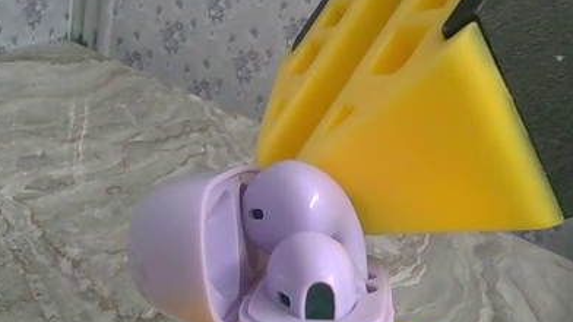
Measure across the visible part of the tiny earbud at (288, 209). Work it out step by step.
Physical span ≈ 1.7 cm
Endpoints: (243, 197), (361, 228)
Apparent span = sqrt((361 - 243)^2 + (228 - 197)^2) = 122 px
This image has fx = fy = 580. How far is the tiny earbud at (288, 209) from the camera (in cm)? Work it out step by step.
Depth = focal length * physical span / apparent span = 580 * 1.7 / 122 = 8.1 cm
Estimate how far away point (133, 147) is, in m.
0.564
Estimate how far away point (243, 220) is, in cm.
7.7
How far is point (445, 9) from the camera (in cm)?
8.0
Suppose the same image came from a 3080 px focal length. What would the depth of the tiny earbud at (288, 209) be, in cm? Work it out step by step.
Depth = focal length * physical span / apparent span = 3080 * 1.7 / 122 = 42.9 cm
